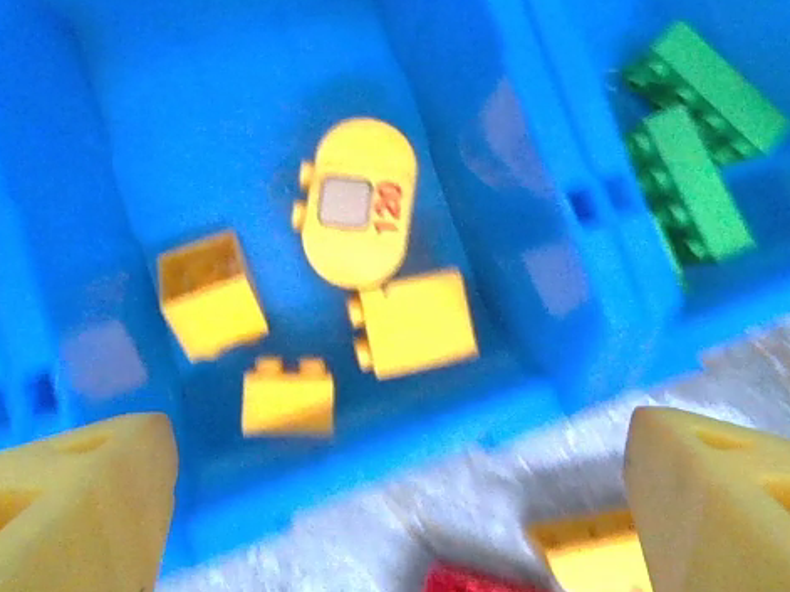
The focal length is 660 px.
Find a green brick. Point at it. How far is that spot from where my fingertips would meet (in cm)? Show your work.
Where the fingertips would meet: at (398, 448), depth ≈ 9.3 cm
Green brick: at (680, 72), depth ≈ 26.9 cm
Ahead = object depth - fingertip depth = 26.9 - 9.3 = 17.6 cm
Right of the fingertips ≈ 11.8 cm
Down from the fingertips ≈ -8.7 cm
Straight-line distance = sqrt(ahead^2 + right^2 + down^2) = sqrt(17.6^2 + 11.8^2 + (-8.7)^2) = 22.9 cm
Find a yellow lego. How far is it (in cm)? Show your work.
Location: (210, 307)
Edges: (189, 245), (225, 349)
Span in pixels = sqrt((225 - 189)^2 + (349 - 245)^2) = 110 px
True span ≈ 4.3 cm
Depth = focal length * true span / span in pixels = 660 * 4.3 / 110 = 25.8 cm
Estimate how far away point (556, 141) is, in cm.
17.6
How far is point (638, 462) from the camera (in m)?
0.09
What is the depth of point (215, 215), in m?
0.27
